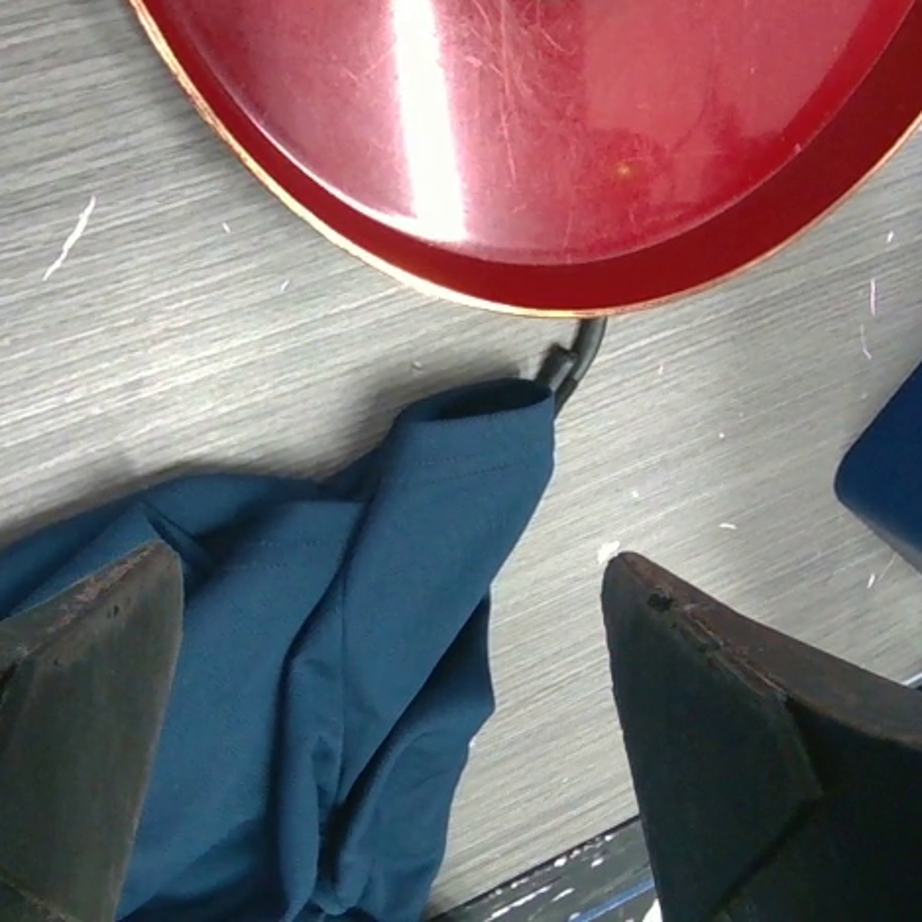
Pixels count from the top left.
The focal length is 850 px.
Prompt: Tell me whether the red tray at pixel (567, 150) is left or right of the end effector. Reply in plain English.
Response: Right, as far as I can tell.

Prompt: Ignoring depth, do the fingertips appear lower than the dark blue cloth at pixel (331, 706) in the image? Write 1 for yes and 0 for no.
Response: 0.

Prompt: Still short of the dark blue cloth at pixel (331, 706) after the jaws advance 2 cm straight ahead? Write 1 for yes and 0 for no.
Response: 1

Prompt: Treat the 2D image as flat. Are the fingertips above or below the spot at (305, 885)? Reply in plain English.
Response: In the 2D image, the fingertips are above the spot at (305, 885).

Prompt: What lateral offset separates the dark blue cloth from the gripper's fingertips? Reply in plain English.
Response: 2.3 cm to the left.

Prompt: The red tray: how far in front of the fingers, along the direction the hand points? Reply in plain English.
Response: Something like 16.4 cm.

